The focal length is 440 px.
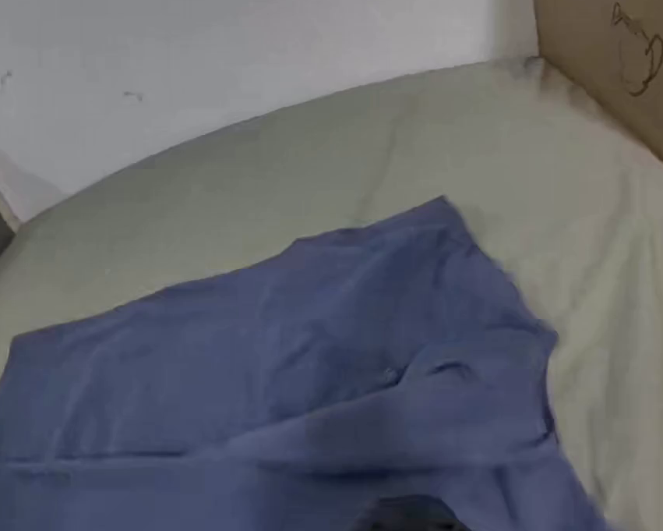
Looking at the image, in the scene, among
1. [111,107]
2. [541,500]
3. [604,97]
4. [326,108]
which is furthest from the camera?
[111,107]

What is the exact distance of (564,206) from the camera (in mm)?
401

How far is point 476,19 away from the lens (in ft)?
2.727

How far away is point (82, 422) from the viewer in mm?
384

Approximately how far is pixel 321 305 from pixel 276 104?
74.8 cm

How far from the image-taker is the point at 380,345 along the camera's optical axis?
326mm

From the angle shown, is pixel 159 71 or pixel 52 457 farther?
pixel 159 71

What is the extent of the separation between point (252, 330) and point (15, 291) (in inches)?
26.53

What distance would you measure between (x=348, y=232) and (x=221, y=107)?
2.314 feet

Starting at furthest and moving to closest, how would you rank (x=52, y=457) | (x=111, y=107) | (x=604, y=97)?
(x=111, y=107)
(x=604, y=97)
(x=52, y=457)

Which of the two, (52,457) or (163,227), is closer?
(52,457)

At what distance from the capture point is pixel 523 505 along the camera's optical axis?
20.5cm

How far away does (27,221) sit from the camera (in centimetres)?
116.7

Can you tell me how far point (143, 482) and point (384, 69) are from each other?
0.898 m

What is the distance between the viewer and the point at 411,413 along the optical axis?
267 millimetres

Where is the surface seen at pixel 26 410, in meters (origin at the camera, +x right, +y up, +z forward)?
(-0.372, -0.156, 0.437)

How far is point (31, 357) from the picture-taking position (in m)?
0.522

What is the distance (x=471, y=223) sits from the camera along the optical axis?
0.422 meters

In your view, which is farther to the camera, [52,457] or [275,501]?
[52,457]

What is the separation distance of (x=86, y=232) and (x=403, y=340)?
0.746 m

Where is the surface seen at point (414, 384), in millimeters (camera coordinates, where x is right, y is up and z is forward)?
(55, -79, 284)

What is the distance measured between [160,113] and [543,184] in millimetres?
907

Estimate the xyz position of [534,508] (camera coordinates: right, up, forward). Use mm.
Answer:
(110, -134, 201)
